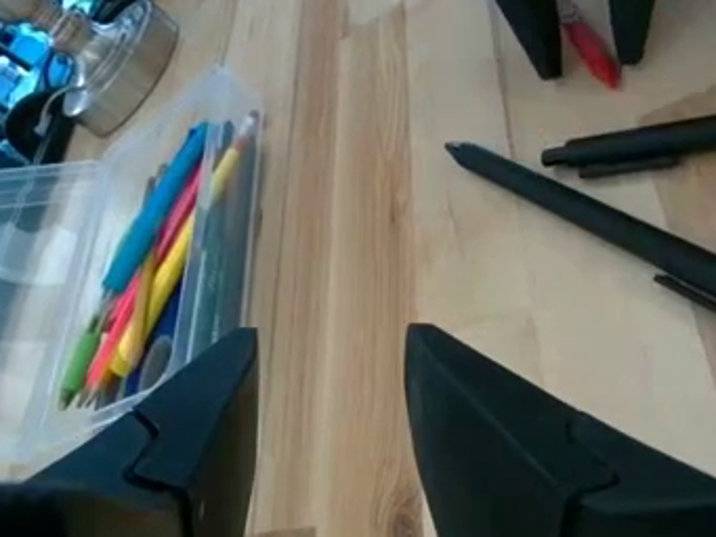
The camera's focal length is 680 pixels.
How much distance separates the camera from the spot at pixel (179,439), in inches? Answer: 2.7 inches
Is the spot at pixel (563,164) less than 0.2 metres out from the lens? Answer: no
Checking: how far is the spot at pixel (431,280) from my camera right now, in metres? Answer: 0.254 metres
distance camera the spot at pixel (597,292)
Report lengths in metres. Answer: 0.211 metres
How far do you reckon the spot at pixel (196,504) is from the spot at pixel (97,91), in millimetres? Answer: 555 millimetres
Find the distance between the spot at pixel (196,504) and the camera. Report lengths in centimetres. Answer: 6.2 centimetres
